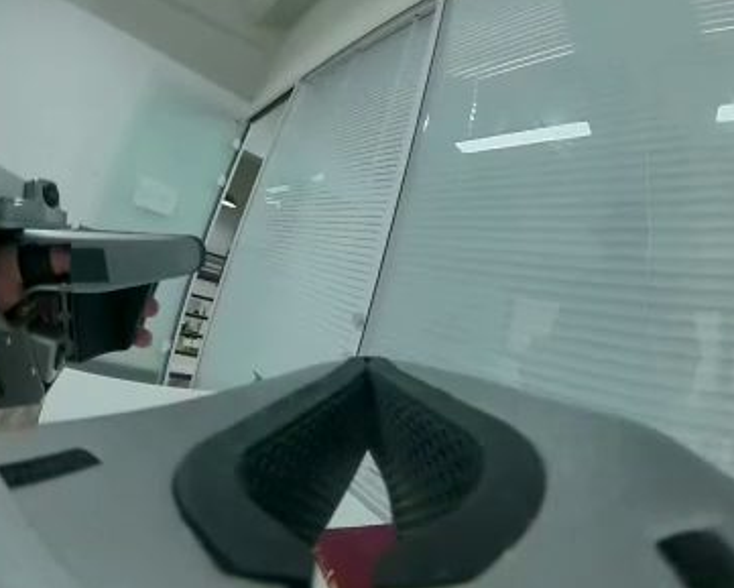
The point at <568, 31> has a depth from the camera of 47 cm.
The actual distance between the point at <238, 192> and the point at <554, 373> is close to 260 cm.
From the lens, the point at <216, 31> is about 197 cm away.
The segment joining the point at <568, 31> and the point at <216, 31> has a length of 299 cm.
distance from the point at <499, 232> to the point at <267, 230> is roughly 106 cm
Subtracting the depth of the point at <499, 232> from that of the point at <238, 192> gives 184 cm.
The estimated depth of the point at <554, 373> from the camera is 47 cm.
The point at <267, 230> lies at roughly 133 cm from the camera.
